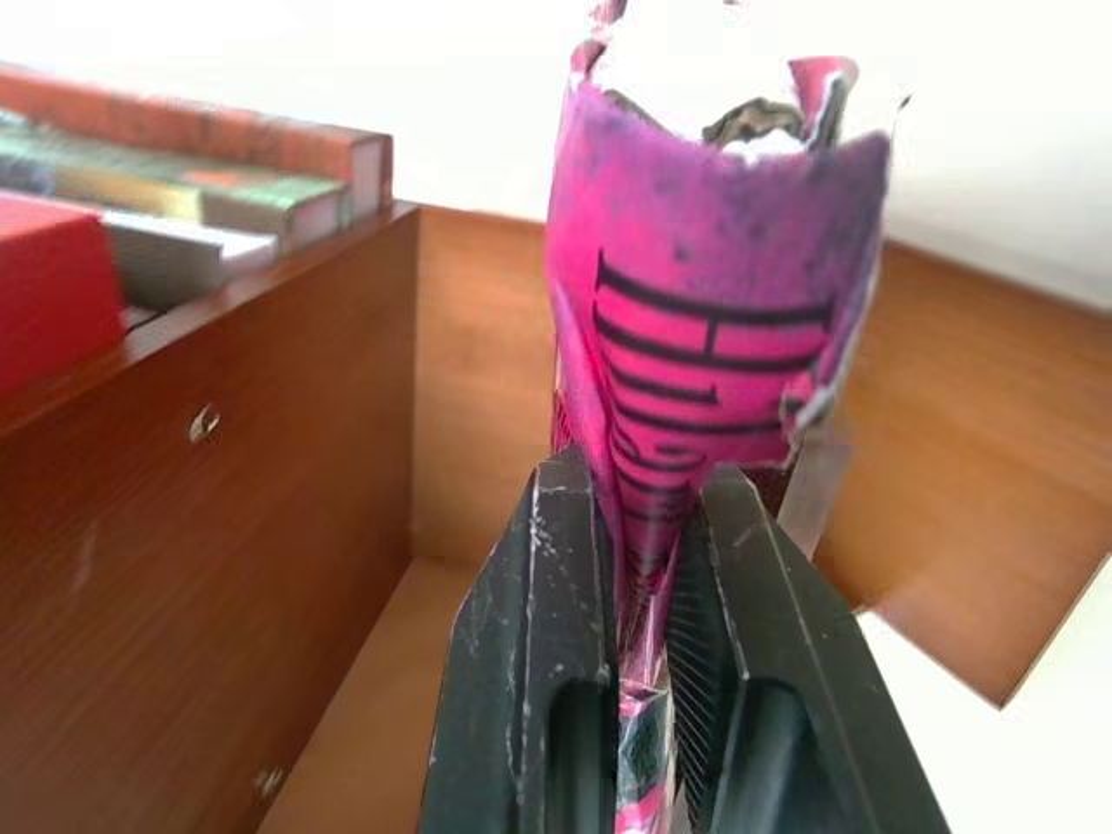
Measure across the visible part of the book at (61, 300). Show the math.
Physical span ~ 3.1 cm
Endpoints: (61, 205), (61, 370)
Apparent span = 370 - 205 = 165 px
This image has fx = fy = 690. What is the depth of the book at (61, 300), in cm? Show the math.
Distance from the camera = focal length * physical span / apparent span = 690 * 3.1 / 165 = 13.0 cm
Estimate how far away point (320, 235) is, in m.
0.214
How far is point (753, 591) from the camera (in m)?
0.065
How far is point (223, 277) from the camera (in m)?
0.173
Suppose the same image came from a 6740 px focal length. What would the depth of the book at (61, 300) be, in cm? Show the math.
Distance from the camera = focal length * physical span / apparent span = 6740 * 3.1 / 165 = 126.6 cm
